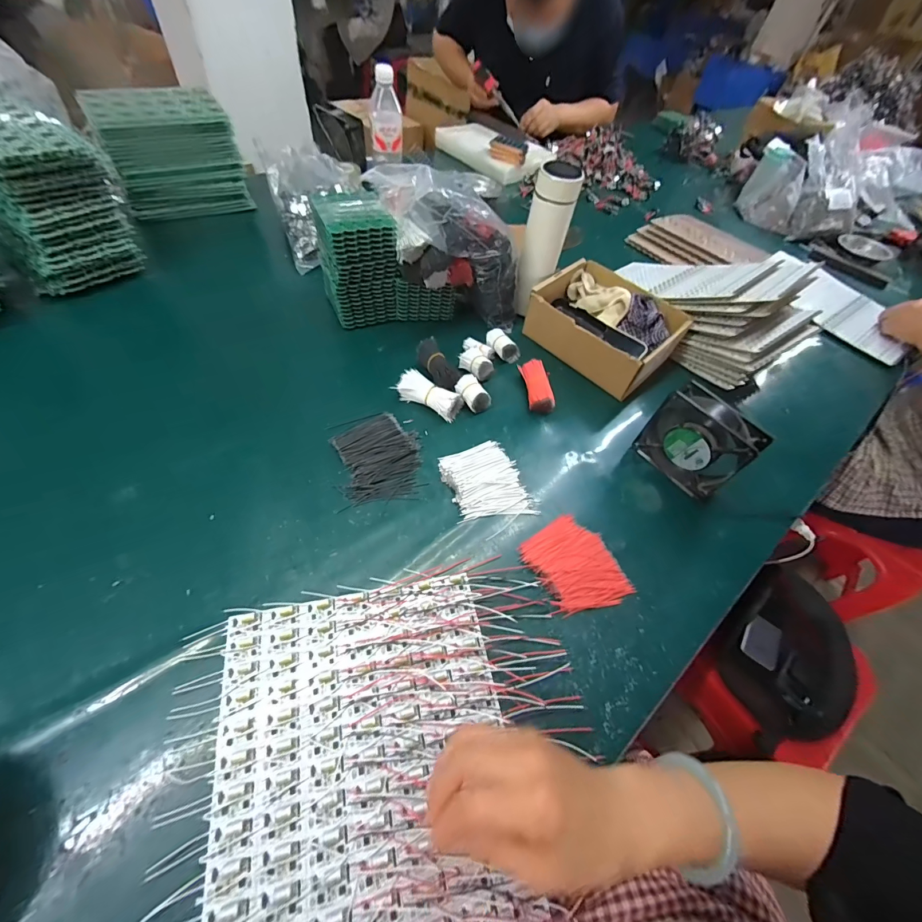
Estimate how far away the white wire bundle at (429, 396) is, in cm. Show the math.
Edges: (399, 379), (458, 413)
Physical span ~ 10.0 cm
Span in the image = sqrt((458 - 399)**2 + (413 - 379)**2) = 68 px
Focal length ~ 390 px
Depth = focal length * physical span / span in the image = 390 * 10.0 / 68 = 57.4 cm
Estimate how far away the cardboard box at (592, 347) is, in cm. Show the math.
Edges: (541, 281), (661, 366)
Physical span ~ 24.7 cm
Span in the image = sqrt((661 - 541)**2 + (366 - 281)**2) = 147 px
Depth = focal length * physical span / span in the image = 390 * 24.7 / 147 = 65.5 cm
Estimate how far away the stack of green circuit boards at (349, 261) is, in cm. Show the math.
Edges: (348, 193), (369, 326)
Physical span ~ 21.4 cm
Span in the image = sqrt((369 - 348)**2 + (326 - 193)**2) = 135 px
Depth = focal length * physical span / span in the image = 390 * 21.4 / 135 = 61.8 cm
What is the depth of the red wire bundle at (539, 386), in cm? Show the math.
Edges: (530, 359), (544, 413)
Physical span ~ 8.7 cm
Span in the image = sqrt((544 - 530)**2 + (413 - 359)**2) = 56 px
Depth = focal length * physical span / span in the image = 390 * 8.7 / 56 = 60.6 cm
